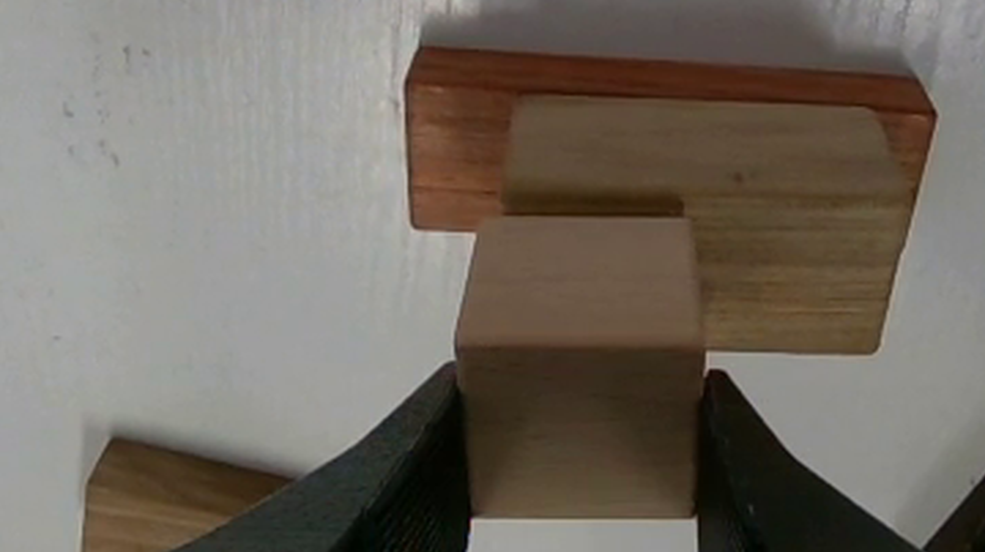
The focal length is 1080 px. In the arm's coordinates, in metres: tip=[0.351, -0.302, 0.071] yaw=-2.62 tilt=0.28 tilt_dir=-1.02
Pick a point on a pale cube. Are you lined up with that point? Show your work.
Pale cube: at (581, 392)
Going straight down, the gripper lands at: (585, 388)
Gap right in the image: about 0.001 m
Gap up in the image: about 0.013 m
Image right, in the arm's axes = (cos(yaw), sin(yaw)) = (cos(-2.62), sin(-2.62)) = (-0.867, -0.498)
Image up, in the arm's axes = (-sin(yaw), cos(yaw)) = (0.498, -0.867)
Move = gap right * image right + gap up * image up = 0.001 * (-0.867, -0.498) + 0.013 * (0.498, -0.867) = (0.006, -0.012) m
New position = tip + move = (0.351, -0.302) + (0.006, -0.012) = (0.357, -0.314) m
Distance to move = sqrt(0.006^2 + (-0.012)^2) = 0.013 m
Lined up (within 0.02 m)? 0.013 < 0.02, so yes
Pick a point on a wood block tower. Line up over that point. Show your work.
Wood block tower: at (674, 102)
Going straight down, the gripper lands at: (585, 388)
Gap right in the image: about 0.013 m
Gap up in the image: about 0.023 m
Image right, in the arm's axes = (cos(yaw), sin(yaw)) = (cos(-2.62), sin(-2.62)) = (-0.867, -0.498)
Image up, in the arm's axes = (-sin(yaw), cos(yaw)) = (0.498, -0.867)
Move = gap right * image right + gap up * image up = 0.013 * (-0.867, -0.498) + 0.023 * (0.498, -0.867) = (0.000, -0.026) m
New position = tip + move = (0.351, -0.302) + (0.000, -0.026) = (0.351, -0.328) m
Distance to move = sqrt(0.000^2 + (-0.026)^2) = 0.026 m
Lined up already (within 0.02 m)? 0.026 >= 0.02, so no
